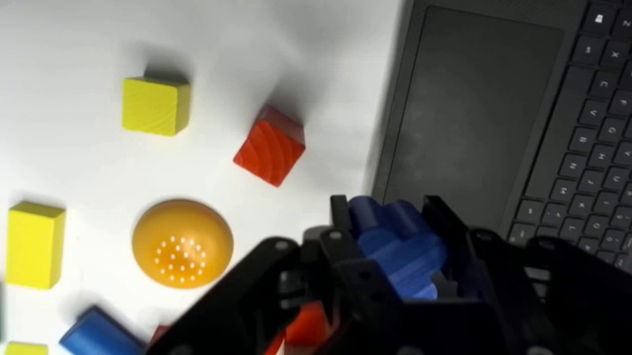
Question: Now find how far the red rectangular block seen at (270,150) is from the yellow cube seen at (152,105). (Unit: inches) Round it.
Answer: 3 in

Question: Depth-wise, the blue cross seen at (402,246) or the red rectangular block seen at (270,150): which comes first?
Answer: The blue cross

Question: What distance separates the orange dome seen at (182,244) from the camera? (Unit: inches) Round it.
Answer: 10 in

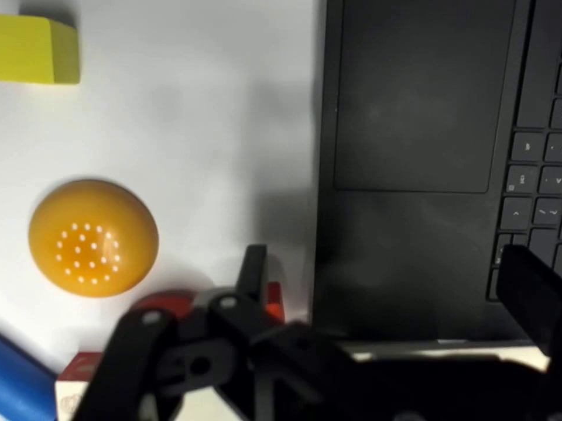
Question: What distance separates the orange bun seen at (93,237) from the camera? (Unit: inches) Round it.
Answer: 9 in

